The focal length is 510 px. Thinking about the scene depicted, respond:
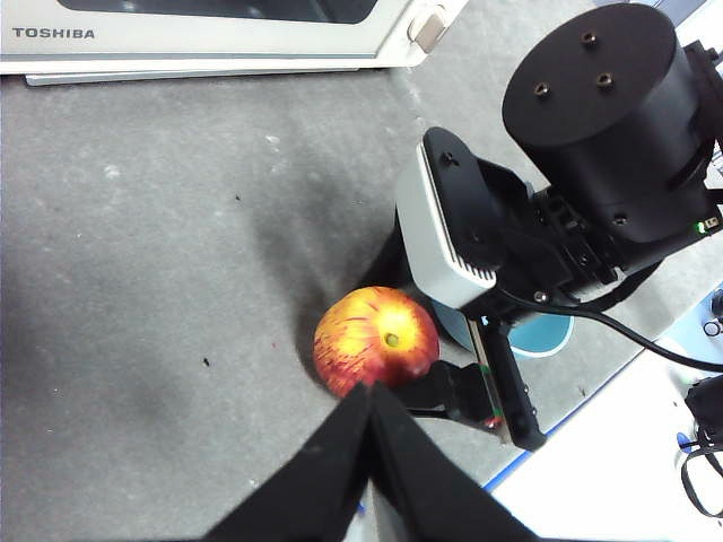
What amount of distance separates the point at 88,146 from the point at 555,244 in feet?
0.96

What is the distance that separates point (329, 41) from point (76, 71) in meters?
0.19

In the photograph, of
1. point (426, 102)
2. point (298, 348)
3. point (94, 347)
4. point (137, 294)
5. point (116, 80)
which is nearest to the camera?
point (94, 347)

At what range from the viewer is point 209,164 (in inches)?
14.66

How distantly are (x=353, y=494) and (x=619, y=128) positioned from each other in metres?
0.16

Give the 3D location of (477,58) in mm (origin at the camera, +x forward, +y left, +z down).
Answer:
(648, -135, -269)

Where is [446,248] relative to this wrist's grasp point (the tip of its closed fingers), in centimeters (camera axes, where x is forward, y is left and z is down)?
(9.9, -3.2, -4.0)

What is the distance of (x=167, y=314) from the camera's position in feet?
1.01

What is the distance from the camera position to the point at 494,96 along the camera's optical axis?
2.045 ft

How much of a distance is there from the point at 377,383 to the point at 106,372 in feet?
0.70

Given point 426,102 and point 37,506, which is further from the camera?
point 426,102

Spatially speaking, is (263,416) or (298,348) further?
(298,348)

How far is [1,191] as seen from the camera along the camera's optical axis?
293mm

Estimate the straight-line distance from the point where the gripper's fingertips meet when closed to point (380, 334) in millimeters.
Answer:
164

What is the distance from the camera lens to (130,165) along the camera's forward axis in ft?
1.12

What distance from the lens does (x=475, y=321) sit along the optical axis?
259mm

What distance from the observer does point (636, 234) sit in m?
0.23

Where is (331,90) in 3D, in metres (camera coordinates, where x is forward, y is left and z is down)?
(0.478, 0.036, -0.168)

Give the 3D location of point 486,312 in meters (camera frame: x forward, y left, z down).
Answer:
(0.249, -0.056, 0.020)

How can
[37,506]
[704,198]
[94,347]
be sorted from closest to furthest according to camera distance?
[704,198], [37,506], [94,347]

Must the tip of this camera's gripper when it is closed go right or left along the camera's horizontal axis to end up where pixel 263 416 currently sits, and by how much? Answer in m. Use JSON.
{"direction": "left", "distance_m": 0.065}

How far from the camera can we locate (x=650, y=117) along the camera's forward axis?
0.18 m

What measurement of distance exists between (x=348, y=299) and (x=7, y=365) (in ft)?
0.58

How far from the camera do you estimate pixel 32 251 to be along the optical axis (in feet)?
0.94

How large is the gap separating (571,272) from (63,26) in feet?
1.01

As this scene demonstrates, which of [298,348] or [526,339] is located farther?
[526,339]

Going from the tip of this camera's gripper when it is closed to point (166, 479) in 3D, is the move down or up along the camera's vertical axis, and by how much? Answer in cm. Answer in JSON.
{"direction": "down", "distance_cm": 7.8}
